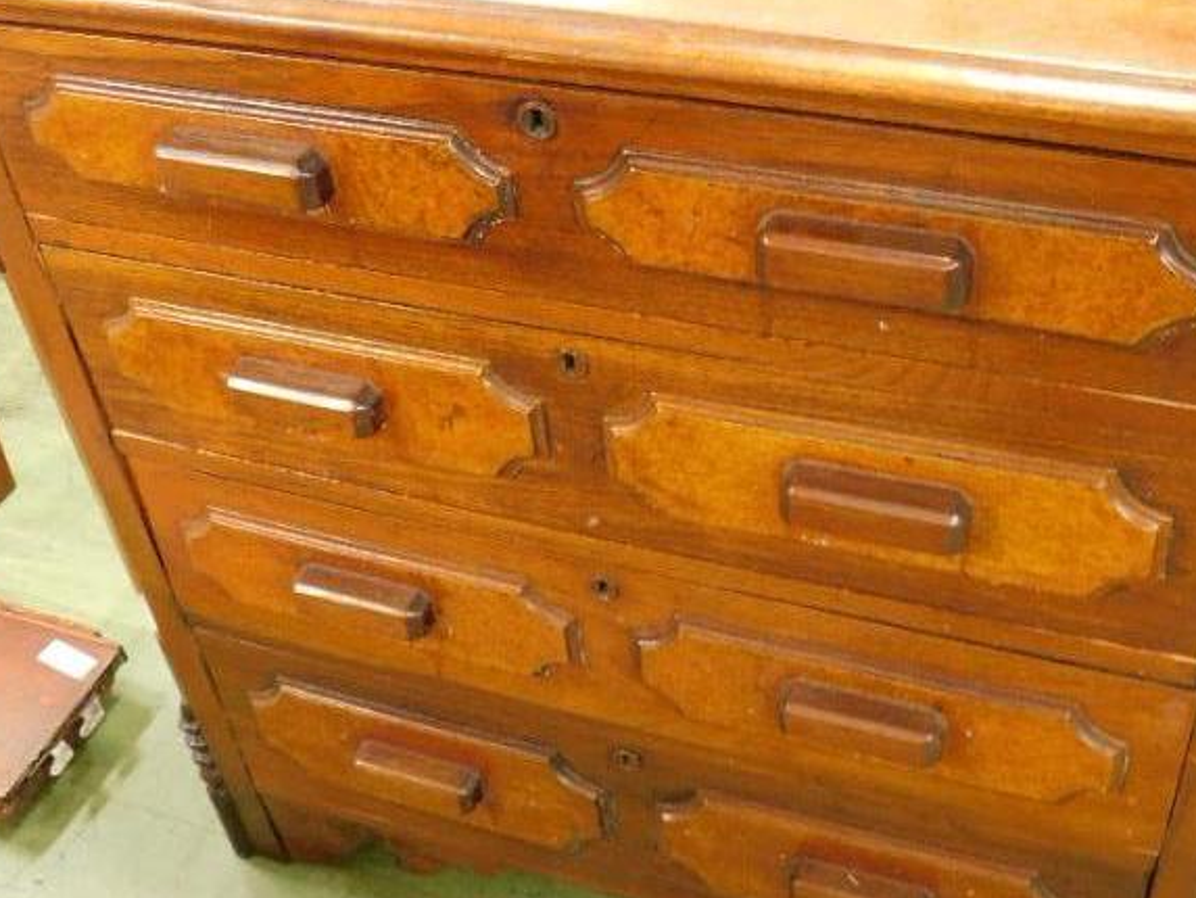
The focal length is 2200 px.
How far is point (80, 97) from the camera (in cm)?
146.2
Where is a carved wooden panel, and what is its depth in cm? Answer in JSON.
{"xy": [902, 245], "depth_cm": 129.4}
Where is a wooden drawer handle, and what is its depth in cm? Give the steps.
Location: (865, 262)
Edge pixels: (758, 243), (969, 278)
Span in the image = sqrt((969 - 758)^2 + (278 - 243)^2) = 214 px
Real span: about 12.7 cm
Distance from the camera = focal length * real span / span in the image = 2200 * 12.7 / 214 = 130.6 cm
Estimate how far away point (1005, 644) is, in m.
1.47
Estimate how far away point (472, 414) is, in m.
1.51
